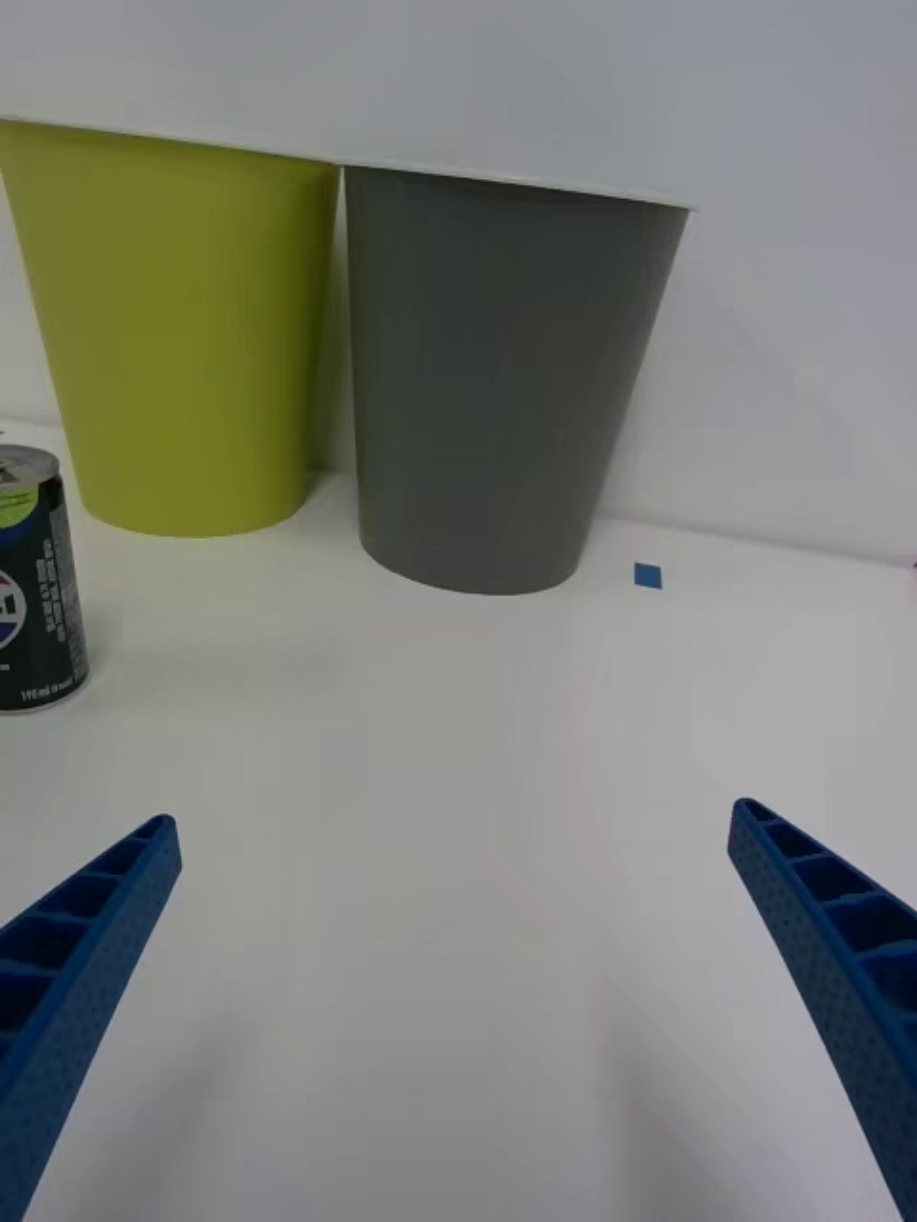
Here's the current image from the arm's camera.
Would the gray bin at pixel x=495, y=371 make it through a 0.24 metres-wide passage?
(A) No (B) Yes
(B) Yes
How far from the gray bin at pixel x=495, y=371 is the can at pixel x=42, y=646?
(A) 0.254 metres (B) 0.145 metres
(A) 0.254 metres
